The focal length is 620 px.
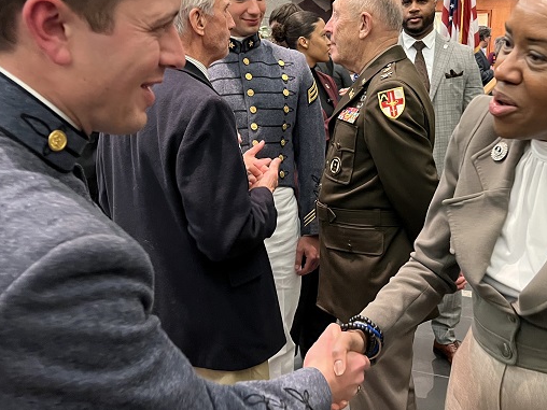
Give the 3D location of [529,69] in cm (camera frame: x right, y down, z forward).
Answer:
(50, -27, 116)

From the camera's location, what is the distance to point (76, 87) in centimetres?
81

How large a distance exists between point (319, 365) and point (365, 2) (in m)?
1.56

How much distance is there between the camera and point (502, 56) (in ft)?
4.14

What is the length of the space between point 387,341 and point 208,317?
65 centimetres

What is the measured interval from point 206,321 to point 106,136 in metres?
0.66

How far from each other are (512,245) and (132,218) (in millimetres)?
1097

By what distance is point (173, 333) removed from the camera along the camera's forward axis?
1.92 metres

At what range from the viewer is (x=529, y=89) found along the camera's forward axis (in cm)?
116

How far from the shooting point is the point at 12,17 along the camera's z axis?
0.77 metres

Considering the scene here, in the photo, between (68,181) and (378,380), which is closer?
(68,181)

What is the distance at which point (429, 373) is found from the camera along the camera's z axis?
10.9 feet

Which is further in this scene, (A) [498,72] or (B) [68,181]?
(A) [498,72]

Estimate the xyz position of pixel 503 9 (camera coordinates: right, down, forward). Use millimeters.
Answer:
(6714, -5735, 17471)

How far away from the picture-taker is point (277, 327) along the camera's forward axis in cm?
202

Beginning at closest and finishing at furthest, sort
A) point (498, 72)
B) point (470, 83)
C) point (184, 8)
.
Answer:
1. point (498, 72)
2. point (184, 8)
3. point (470, 83)

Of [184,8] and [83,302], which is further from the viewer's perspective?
[184,8]

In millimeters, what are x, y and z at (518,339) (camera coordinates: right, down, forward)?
(496, 273, 1209)

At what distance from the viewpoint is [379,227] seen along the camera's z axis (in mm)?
2192

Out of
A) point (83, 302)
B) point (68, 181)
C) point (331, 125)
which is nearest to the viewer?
point (83, 302)

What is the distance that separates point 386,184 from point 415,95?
32 cm

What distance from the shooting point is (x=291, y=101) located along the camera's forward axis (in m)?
2.71

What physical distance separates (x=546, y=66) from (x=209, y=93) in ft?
2.99
